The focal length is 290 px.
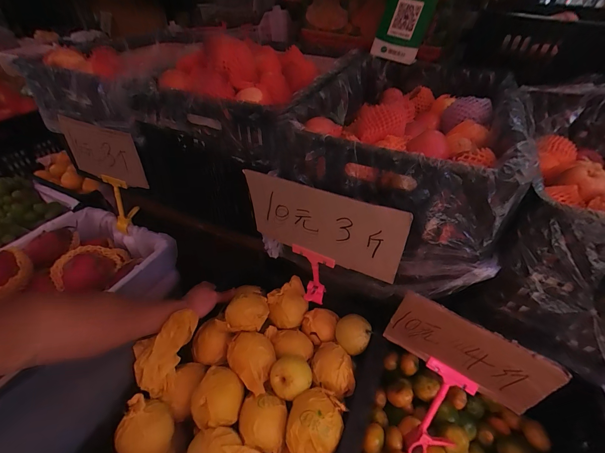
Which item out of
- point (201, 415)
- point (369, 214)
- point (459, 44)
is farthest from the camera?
point (459, 44)

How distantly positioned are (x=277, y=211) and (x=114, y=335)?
299mm

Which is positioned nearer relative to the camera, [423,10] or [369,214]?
[369,214]

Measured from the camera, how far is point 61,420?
1.433ft

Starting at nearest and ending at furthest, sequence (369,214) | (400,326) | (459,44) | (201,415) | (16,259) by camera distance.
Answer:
(369,214), (201,415), (400,326), (16,259), (459,44)

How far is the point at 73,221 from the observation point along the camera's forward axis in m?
0.861

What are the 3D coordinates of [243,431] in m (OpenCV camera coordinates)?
(-0.089, 0.313, 0.446)

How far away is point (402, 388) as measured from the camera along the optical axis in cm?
59.3

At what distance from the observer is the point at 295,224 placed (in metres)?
0.499

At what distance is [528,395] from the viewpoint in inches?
17.99

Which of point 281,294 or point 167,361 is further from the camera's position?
point 281,294

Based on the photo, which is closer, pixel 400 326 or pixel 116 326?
pixel 116 326

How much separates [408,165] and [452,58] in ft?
2.137

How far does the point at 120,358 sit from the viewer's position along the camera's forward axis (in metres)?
0.500

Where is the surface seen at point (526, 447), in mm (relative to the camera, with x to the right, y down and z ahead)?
(427, 422, 558)

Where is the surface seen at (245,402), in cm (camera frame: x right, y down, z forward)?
(-9.3, 28.8, 47.8)

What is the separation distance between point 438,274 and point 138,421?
1.627 feet

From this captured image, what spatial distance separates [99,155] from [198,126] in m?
0.354

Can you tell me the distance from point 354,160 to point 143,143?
0.500 m

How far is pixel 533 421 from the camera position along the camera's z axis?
56.6 cm

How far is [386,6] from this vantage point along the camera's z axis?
667mm

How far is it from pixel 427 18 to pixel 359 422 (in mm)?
848

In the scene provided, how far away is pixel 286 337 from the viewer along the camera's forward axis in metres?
0.573
